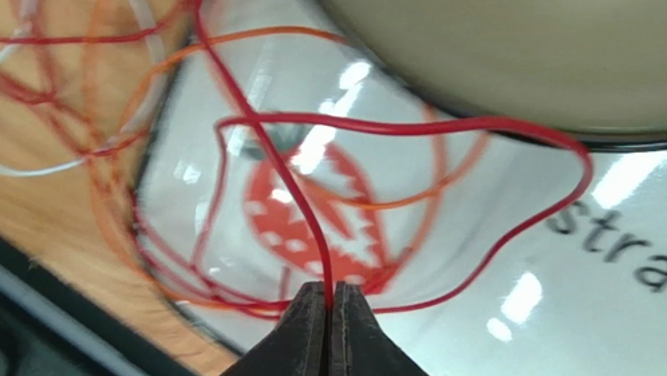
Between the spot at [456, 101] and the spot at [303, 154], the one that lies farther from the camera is the spot at [303, 154].
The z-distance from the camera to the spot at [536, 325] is 18.3 cm.
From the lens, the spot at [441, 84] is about 10.9 cm away.
